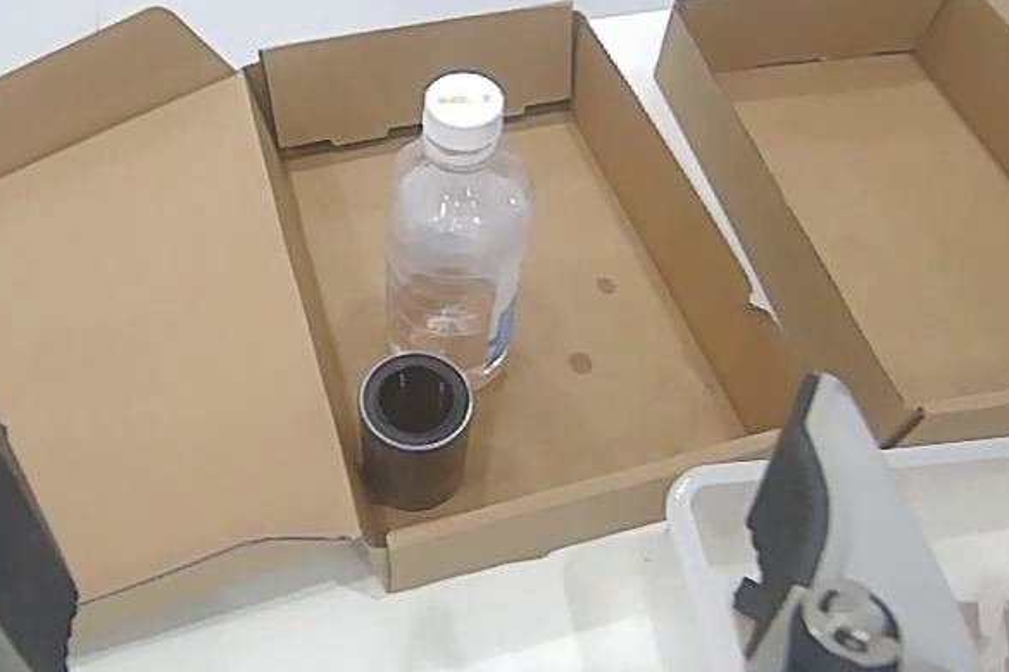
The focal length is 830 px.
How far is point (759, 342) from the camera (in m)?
0.410
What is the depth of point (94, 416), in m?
0.401
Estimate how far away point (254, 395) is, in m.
0.384
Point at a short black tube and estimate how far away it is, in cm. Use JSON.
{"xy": [416, 433], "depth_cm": 35.7}
